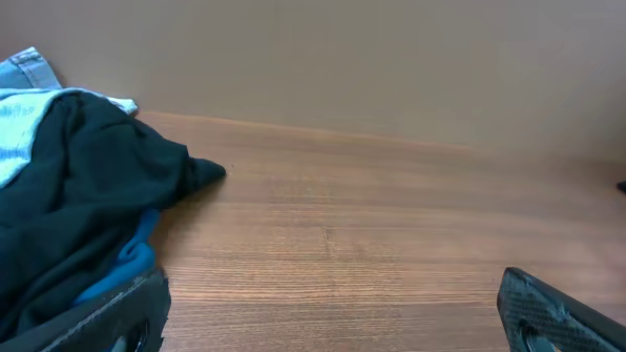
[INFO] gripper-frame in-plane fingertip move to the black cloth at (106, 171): Left: 20 cm / down: 7 cm
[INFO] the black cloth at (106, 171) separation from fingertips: 29 cm
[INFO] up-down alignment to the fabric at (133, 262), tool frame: Down: 11 cm
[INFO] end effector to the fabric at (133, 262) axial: 13 cm
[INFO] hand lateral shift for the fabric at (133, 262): Left: 16 cm
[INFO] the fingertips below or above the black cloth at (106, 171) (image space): Below
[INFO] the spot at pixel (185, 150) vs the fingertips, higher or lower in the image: Higher
